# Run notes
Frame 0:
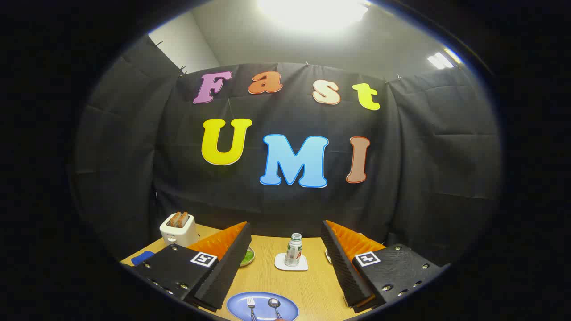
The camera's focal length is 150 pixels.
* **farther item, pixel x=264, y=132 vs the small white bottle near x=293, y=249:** pixel x=264, y=132
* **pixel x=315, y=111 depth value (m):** 0.761
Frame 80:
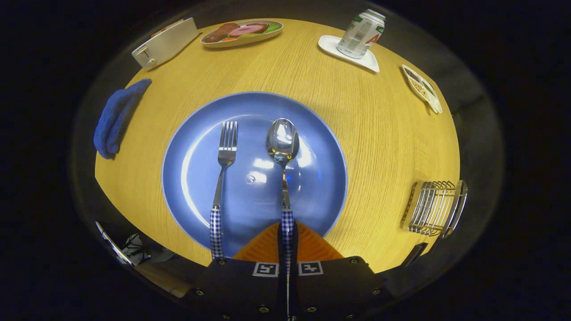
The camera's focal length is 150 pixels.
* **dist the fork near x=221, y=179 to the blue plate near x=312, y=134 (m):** 0.119
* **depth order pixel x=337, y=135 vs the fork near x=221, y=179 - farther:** pixel x=337, y=135
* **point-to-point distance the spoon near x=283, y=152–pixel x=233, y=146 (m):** 0.059
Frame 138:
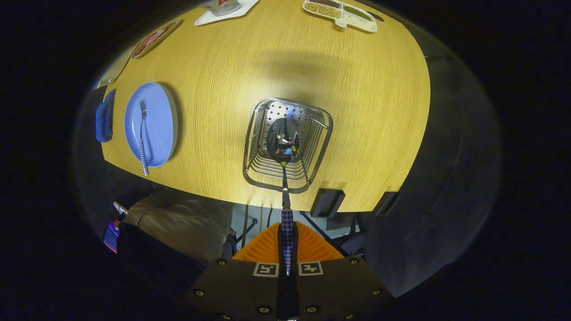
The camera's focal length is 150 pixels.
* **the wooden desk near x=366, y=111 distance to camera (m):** 0.214
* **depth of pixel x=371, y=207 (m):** 0.323
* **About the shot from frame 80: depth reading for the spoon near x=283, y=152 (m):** 0.158
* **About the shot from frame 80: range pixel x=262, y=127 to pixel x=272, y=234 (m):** 0.133
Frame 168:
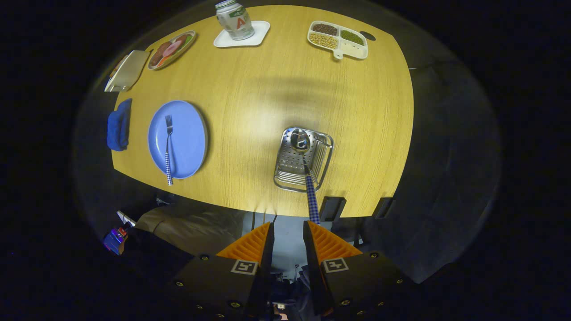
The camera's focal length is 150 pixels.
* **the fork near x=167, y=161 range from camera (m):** 0.270
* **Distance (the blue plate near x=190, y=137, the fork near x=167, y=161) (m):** 0.092
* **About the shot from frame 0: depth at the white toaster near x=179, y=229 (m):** 0.394
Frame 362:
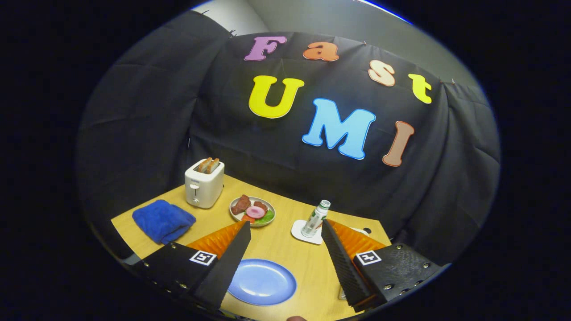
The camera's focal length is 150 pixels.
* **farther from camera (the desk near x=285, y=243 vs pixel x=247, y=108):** pixel x=247, y=108
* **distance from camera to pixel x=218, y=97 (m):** 0.767
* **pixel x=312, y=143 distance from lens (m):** 0.721
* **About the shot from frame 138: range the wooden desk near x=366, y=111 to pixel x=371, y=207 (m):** 0.269
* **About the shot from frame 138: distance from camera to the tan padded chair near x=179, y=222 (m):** 0.286
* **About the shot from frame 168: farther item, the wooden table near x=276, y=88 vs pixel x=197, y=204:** pixel x=197, y=204
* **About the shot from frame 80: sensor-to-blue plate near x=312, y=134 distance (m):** 0.164
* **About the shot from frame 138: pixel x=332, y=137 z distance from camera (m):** 0.237
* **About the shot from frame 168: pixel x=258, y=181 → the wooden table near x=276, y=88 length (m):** 0.237
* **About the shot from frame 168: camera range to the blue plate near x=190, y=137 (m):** 0.283
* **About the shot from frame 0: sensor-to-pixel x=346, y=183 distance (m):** 0.770
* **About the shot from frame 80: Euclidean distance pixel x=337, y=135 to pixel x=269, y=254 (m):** 0.171
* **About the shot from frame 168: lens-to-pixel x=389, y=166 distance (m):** 0.326
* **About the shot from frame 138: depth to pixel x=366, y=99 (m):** 0.203
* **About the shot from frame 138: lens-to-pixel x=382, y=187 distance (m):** 0.294
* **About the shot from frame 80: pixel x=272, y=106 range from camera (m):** 0.162
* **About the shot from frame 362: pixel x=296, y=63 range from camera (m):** 0.632
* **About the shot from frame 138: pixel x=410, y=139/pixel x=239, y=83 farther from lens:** pixel x=410, y=139
